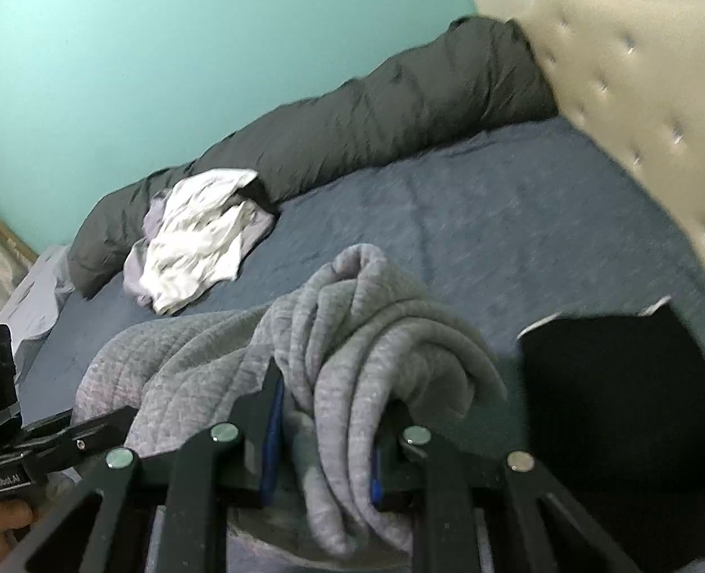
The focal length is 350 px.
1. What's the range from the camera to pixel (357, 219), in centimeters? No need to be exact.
68 cm
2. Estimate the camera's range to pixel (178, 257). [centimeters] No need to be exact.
76 cm
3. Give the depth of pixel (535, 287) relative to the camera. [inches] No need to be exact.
15 in
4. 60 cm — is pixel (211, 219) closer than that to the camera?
Nope
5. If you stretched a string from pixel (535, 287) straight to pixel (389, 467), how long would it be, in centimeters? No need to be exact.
39 cm
